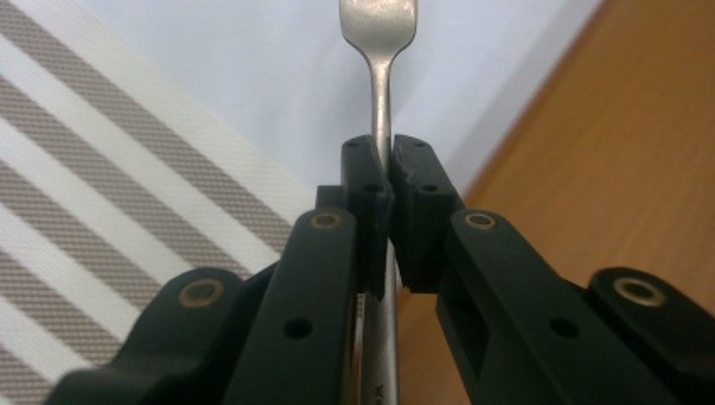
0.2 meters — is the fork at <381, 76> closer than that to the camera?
yes
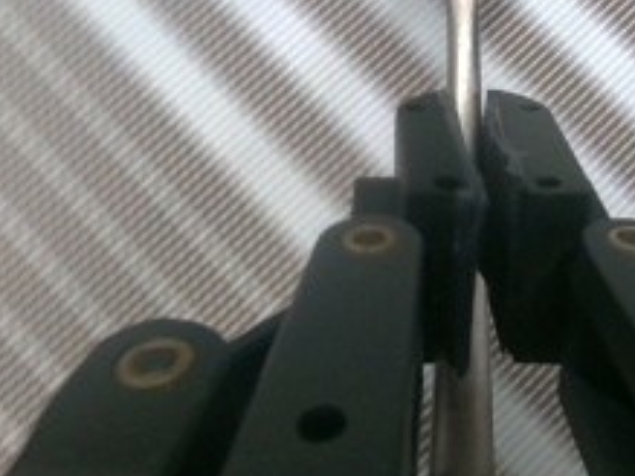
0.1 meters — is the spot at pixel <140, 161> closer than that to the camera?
no
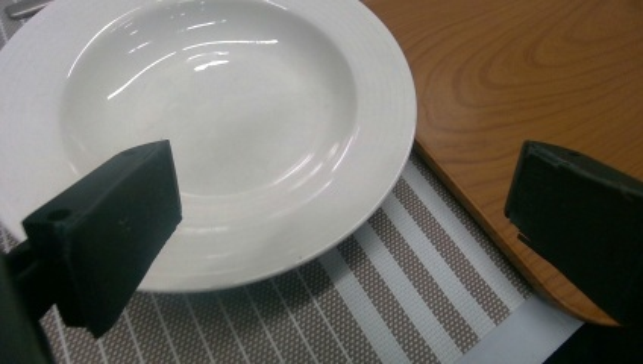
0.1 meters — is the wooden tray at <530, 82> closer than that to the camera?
no
